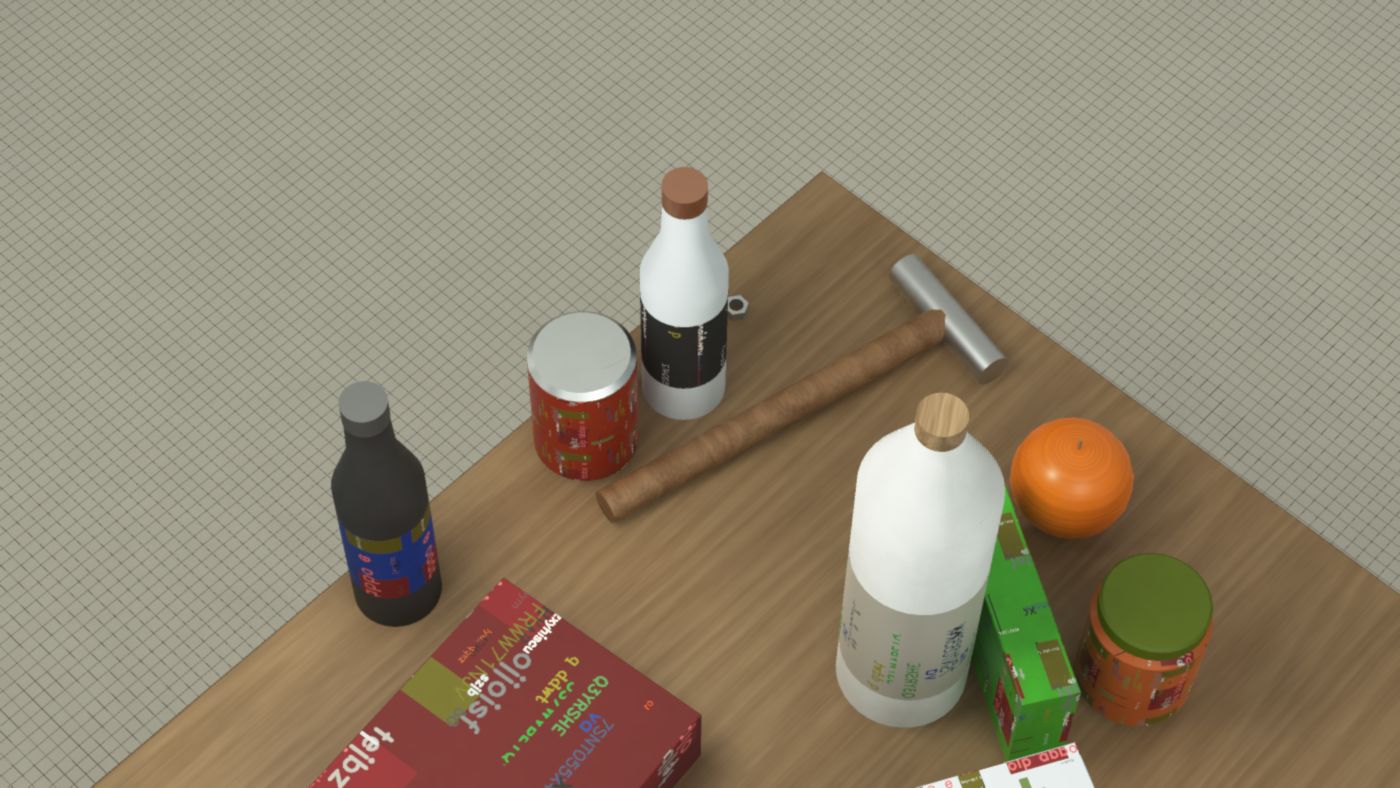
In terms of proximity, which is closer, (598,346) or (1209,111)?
(598,346)

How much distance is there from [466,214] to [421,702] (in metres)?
1.32

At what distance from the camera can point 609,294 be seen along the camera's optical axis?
2.79 meters

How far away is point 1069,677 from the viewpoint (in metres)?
1.58

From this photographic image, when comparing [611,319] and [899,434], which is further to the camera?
[611,319]

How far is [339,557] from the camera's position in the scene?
8.545ft

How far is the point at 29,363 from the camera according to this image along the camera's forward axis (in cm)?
273.5

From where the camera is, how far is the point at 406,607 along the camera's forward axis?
1.68 meters

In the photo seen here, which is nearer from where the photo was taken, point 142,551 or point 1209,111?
point 142,551

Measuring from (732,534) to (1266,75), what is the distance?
4.851 feet

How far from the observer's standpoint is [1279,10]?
3.04 meters

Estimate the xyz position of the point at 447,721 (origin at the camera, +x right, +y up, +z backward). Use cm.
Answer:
(-16.0, -20.8, -159.1)

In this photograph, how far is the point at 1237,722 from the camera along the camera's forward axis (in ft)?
5.45

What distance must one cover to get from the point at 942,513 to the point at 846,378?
0.34 metres

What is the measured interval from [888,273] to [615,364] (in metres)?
0.28

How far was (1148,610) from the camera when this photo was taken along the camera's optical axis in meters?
1.59

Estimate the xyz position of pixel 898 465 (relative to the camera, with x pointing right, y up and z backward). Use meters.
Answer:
(0.115, -0.041, -1.453)
